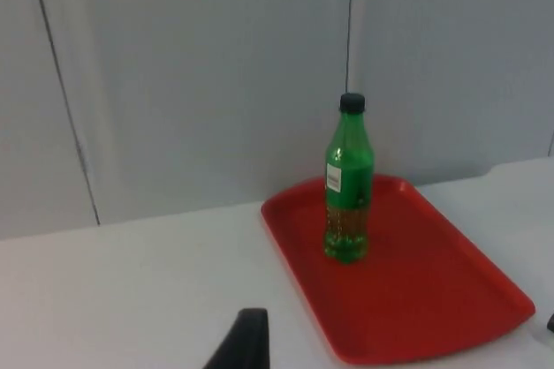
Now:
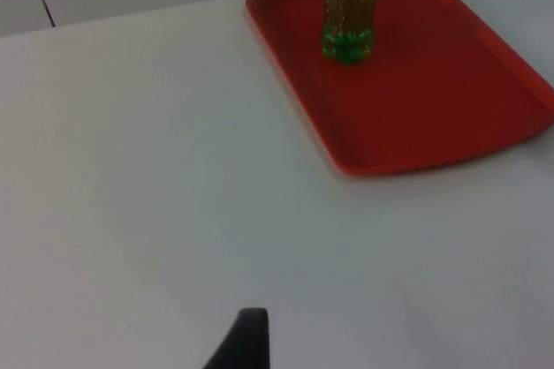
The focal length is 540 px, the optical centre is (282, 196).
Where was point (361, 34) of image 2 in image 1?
[357, 239]
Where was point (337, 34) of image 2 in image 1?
[337, 240]
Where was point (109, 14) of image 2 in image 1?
[147, 216]
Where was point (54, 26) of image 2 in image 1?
[98, 224]
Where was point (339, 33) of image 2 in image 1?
[338, 239]
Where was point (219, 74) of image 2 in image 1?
[237, 269]
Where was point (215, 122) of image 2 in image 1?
[231, 311]
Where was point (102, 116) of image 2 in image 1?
[134, 305]
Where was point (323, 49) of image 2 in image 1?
[325, 250]
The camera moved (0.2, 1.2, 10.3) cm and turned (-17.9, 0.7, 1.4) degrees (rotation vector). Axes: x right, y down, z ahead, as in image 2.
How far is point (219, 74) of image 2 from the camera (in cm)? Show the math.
Match in image 1: (237, 269)
Lens distortion: small
Without the rotation = (237, 269) rotated by (17.9, -0.7, -1.4) degrees = (230, 100)
Shift in y = 100 − 74 = 26 px
Pixels from centre = 100 − 196 = -96 px
Depth = (focal length × move down − pixels from centre × move ahead) / shift = (540 × 1.2 − (-96) × 10.3) / 26 = (648 − (-988.8)) / 26 = 1636.8 / 26 = 63.0 cm
